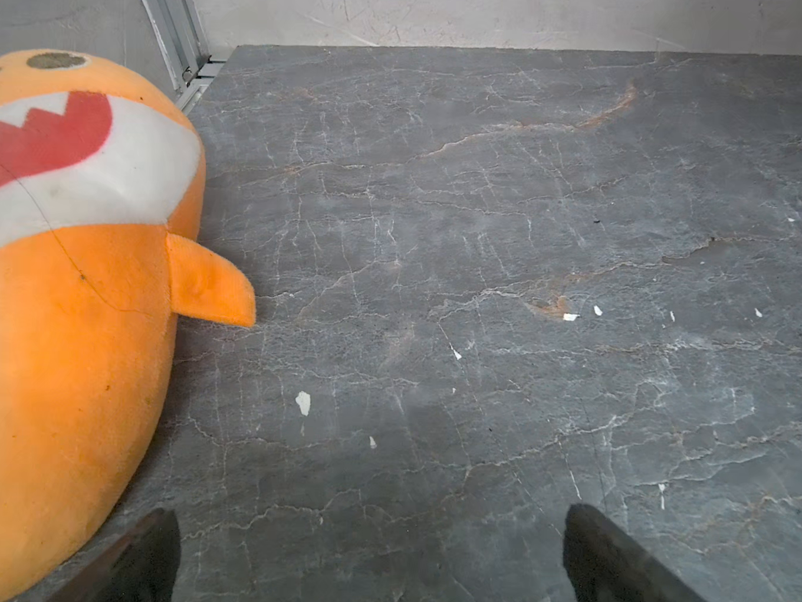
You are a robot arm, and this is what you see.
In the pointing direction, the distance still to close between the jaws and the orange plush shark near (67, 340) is 5.2 cm.
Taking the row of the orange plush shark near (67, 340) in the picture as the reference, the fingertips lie below it.
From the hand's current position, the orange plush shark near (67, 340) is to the left.
